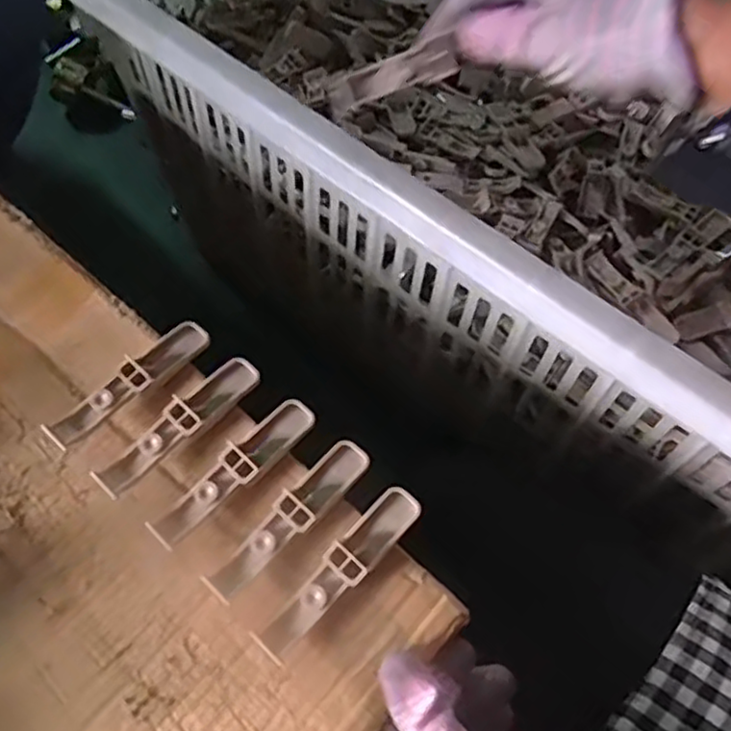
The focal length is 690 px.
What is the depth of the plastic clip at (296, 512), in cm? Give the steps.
Edge pixels: (210, 588), (361, 449)
Real span ≈ 10.4 cm
Apparent span = √((361 - 210)² + (588 - 449)²) = 205 px
Distance = focal length · real span / apparent span = 690 · 10.4 / 205 = 35.0 cm
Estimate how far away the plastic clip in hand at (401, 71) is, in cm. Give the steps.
Edge pixels: (328, 101), (455, 52)
Real span ≈ 7.0 cm
Apparent span = √((455 - 328)² + (101 - 52)²) = 136 px
Distance = focal length · real span / apparent span = 690 · 7.0 / 136 = 35.5 cm
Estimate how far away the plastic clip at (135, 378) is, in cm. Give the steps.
Edge pixels: (49, 439), (202, 329)
Real span ≈ 10.4 cm
Apparent span = √((202 - 49)² + (439 - 329)²) = 188 px
Distance = focal length · real span / apparent span = 690 · 10.4 / 188 = 38.2 cm
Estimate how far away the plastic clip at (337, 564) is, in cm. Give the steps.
Edge pixels: (413, 496), (262, 648)
Real span ≈ 10.4 cm
Apparent span = √((413 - 262)² + (648 - 496)²) = 214 px
Distance = focal length · real span / apparent span = 690 · 10.4 / 214 = 33.5 cm
